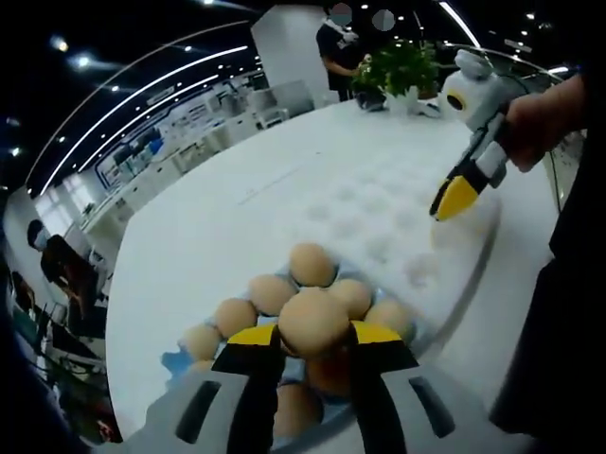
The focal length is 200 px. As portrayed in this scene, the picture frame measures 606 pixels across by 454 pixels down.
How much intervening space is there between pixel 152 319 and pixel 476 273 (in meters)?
0.47

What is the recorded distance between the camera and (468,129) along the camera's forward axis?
46.2 centimetres

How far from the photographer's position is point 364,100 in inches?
30.79

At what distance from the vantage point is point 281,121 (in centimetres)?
234.6

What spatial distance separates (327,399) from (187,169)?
2.94 m

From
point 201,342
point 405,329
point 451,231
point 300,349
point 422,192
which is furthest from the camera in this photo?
point 422,192

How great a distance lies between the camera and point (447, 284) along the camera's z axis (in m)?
0.15

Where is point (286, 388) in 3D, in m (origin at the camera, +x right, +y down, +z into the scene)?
(-0.017, 0.116, 0.113)

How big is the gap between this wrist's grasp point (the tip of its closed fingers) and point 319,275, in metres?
0.06

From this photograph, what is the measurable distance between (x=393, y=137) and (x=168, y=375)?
69.7 cm

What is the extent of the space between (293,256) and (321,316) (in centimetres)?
10.5

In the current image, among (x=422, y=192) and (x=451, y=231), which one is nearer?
(x=451, y=231)

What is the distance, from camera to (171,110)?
3545 millimetres

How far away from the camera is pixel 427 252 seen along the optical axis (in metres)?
0.18

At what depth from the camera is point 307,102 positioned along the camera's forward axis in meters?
2.32

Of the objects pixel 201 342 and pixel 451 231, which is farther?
pixel 451 231

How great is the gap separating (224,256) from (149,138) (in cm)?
565.1

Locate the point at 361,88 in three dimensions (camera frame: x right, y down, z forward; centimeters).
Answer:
(23.3, -64.3, 72.1)

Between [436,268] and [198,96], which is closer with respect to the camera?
[436,268]

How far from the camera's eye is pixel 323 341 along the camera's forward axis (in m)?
0.08

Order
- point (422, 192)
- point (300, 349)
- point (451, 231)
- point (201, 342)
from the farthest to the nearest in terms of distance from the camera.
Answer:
point (422, 192), point (451, 231), point (201, 342), point (300, 349)

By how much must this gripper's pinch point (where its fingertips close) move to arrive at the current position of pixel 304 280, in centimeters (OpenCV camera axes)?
(-0.2, -0.4, 6.0)

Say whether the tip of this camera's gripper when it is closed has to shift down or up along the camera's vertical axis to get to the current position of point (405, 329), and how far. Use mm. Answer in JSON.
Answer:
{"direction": "down", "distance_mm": 23}

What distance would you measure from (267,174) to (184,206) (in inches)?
10.87

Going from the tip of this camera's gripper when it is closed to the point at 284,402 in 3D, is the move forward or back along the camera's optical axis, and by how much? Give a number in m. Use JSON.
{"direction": "back", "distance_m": 0.026}

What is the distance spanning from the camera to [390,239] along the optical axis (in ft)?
0.67

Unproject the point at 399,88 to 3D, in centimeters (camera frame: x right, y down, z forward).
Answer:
(33.3, -52.9, 55.4)
